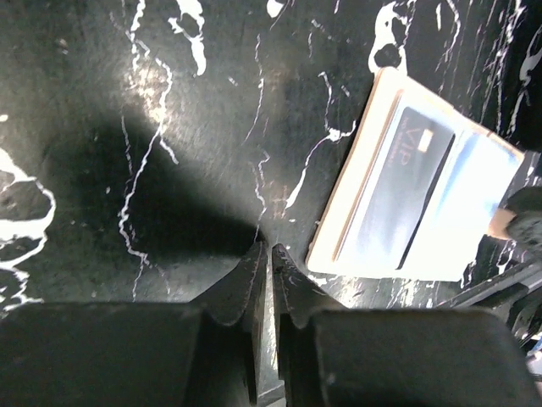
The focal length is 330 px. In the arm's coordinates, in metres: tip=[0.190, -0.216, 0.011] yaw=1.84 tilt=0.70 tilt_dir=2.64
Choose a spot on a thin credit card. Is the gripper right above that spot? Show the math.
Thin credit card: pixel (422, 143)
Spot straight below the gripper: (267, 249)
Error right in the picture ≈ 0.090 m
Error up in the picture ≈ 0.041 m
Picture right, in the arm's axes = (cos(yaw), sin(yaw)) = (cos(1.84), sin(1.84)) = (-0.266, 0.964)
Picture up, in the arm's axes = (-sin(yaw), cos(yaw)) = (-0.964, -0.266)
Move = error right * picture right + error up * picture up = 0.090 * (-0.266, 0.964) + 0.041 * (-0.964, -0.266) = (-0.063, 0.076) m
New position = tip + move = (0.190, -0.216) + (-0.063, 0.076) = (0.127, -0.140) m
Length of the move = sqrt((-0.063)^2 + 0.076^2) = 0.099 m
Lined up (within 0.02 m)? 0.099 >= 0.02, so no
